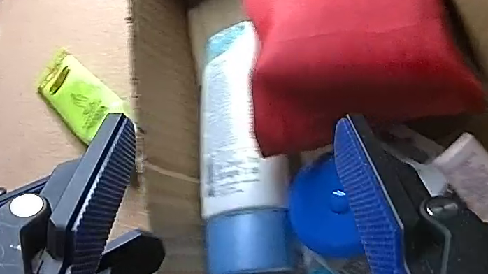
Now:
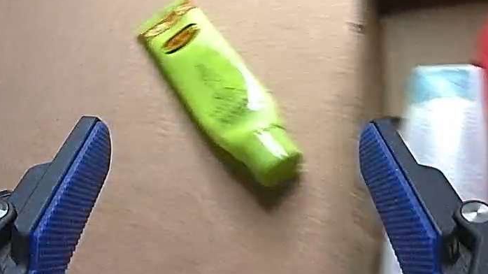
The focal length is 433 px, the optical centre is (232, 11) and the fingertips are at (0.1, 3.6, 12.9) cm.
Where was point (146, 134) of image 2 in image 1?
[52, 160]
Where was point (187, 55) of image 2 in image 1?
[64, 90]
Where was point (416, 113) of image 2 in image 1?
[208, 71]
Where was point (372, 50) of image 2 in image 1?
[176, 38]
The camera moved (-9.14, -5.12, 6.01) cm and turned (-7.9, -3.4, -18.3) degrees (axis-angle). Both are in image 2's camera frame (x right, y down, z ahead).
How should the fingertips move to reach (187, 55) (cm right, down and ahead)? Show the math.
Match in image 1: (64, 90)
Lens distortion: too large to triangulate
Depth ≈ 27.2 cm
Right of the camera = (x - centre x) · depth / focal length = (187 - 232) · 27.2 / 433 = -2.8 cm
Down from the camera = (y - centre y) · depth / focal length = (55 - 11) · 27.2 / 433 = 2.8 cm
Offset = (right, down, depth) - fingertips = (-2.8, 2.8, 27.2) - (0.1, 3.6, 12.9) = (-2.9, -0.8, 14.3) cm
Would closing now pinch that exact spot? no
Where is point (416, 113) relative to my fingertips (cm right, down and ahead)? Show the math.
Match in image 1: (208, 71)
Lens distortion: too large to triangulate
Depth ≈ 19.1 cm
Right of the camera ≈ 8.8 cm
Down from the camera ≈ 4.9 cm
Offset = (right, down, depth) - fingertips = (8.8, 4.9, 19.1) - (0.1, 3.6, 12.9) = (8.7, 1.3, 6.2) cm
Would closing now pinch that exact spot? no
